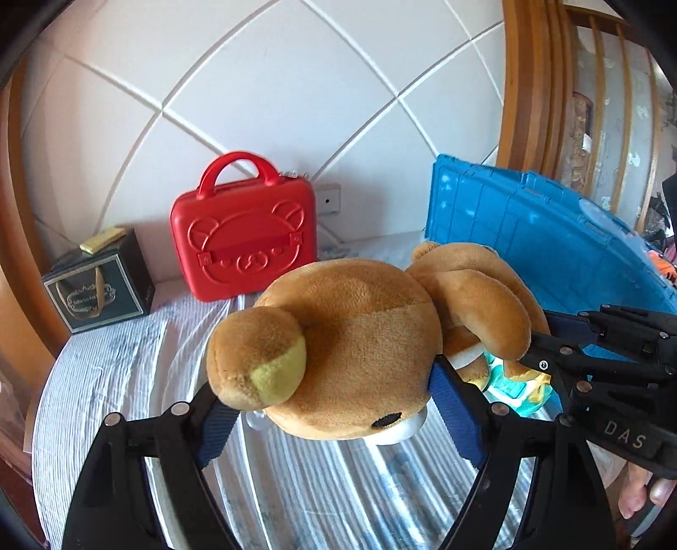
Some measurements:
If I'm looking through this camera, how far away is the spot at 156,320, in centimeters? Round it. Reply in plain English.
The spot at 156,320 sits 47 cm from the camera.
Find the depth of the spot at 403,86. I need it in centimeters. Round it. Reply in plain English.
From the lens, the spot at 403,86 is about 52 cm away.
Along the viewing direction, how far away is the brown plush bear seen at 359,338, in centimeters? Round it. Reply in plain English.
In camera coordinates, the brown plush bear seen at 359,338 has a depth of 10 cm.
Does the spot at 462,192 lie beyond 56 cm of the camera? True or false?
False.
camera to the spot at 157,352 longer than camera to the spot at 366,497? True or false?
True.
